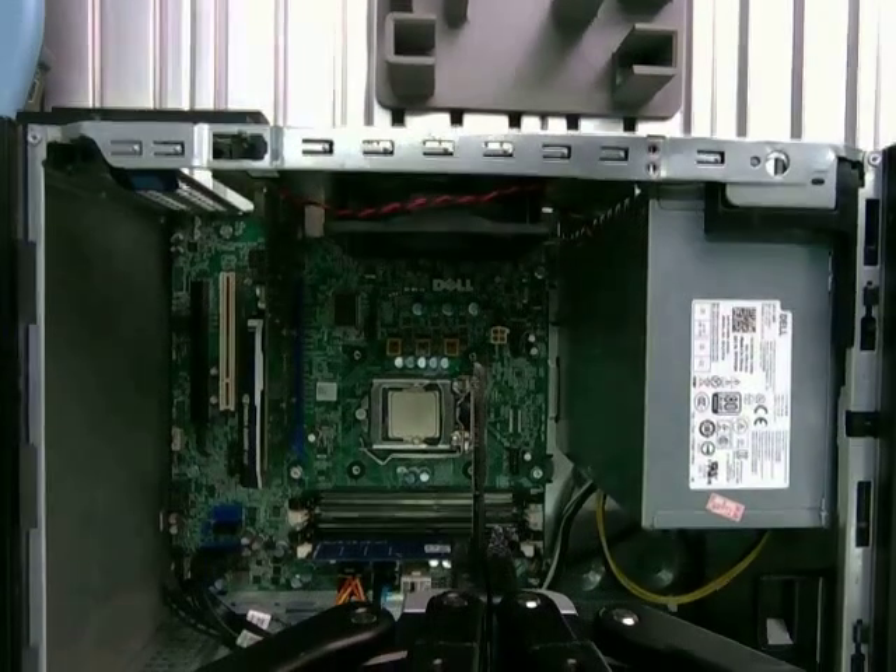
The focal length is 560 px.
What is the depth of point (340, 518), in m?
0.358
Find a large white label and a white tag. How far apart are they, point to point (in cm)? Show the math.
Large white label: at (742, 339), depth ≈ 22.6 cm
White tag: at (256, 616), depth ≈ 33.7 cm
Difference across the image ≈ 29.1 cm
Depth difference = 33.7 − 22.6 = 11.1 cm
Distance = √(difference across the image² + depth difference²) = √(29.1² + 11.1²) = 31.1 cm
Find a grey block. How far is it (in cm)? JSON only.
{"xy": [542, 56], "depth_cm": 36.9}
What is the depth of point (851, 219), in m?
0.217
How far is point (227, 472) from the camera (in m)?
0.358
